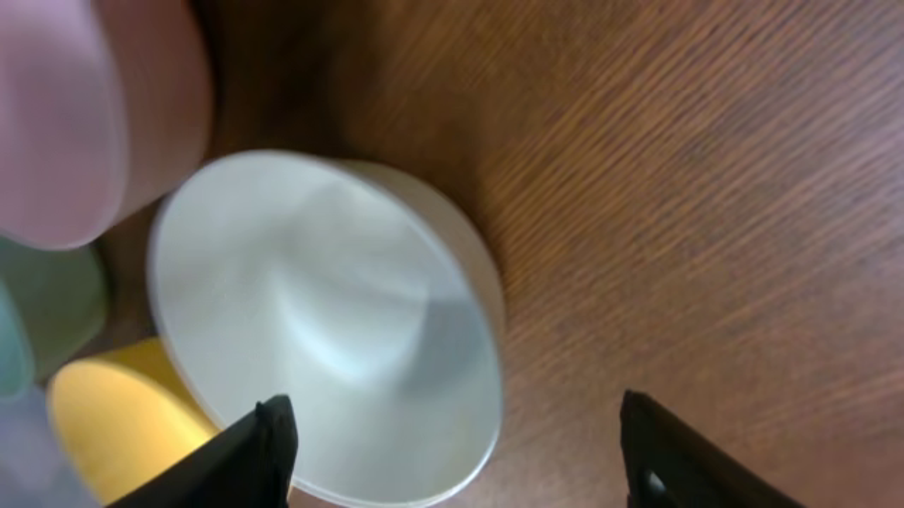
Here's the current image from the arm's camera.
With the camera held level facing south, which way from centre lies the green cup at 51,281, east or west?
east

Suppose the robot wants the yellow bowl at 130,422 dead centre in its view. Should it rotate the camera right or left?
left

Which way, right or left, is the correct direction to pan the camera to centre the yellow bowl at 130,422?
left

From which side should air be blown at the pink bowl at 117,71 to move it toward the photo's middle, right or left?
left

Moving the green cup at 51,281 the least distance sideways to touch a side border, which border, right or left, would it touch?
left

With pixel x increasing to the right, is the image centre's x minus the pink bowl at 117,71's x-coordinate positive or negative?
positive

